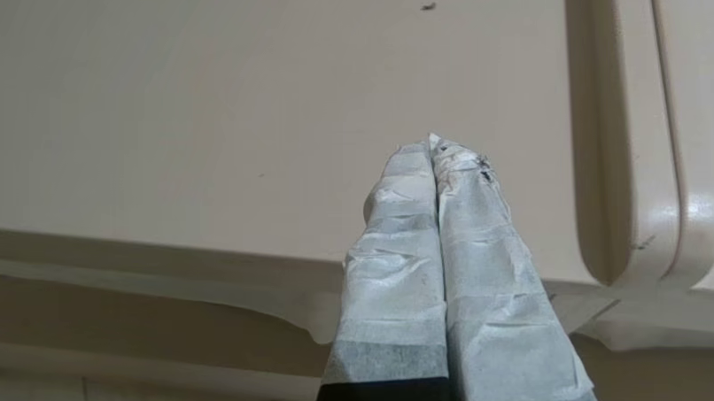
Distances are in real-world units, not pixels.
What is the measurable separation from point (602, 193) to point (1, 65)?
23.0 cm

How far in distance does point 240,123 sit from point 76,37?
0.263 feet

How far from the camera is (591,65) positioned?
207 millimetres

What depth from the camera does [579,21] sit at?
21.4 cm

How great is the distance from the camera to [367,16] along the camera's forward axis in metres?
0.221

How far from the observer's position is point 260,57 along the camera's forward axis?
0.707ft

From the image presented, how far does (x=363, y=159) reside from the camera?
196 mm

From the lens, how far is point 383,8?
0.222 m

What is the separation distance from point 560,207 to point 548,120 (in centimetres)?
3.3

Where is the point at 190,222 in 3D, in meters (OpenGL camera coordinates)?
(-0.055, -0.007, -0.191)

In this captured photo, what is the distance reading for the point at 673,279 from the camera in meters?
0.182

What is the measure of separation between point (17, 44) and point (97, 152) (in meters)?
0.064

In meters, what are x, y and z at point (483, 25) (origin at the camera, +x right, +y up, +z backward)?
(0.050, 0.068, -0.216)

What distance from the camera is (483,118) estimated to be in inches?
7.89

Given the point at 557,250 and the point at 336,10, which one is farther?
the point at 336,10

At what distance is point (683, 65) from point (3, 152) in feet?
0.787

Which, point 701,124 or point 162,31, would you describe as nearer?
point 701,124

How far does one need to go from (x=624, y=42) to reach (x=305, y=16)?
0.119m

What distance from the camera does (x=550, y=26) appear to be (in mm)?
214

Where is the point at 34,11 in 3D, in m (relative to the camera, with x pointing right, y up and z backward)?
(-0.130, 0.076, -0.231)

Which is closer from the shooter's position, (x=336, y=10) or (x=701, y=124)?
(x=701, y=124)
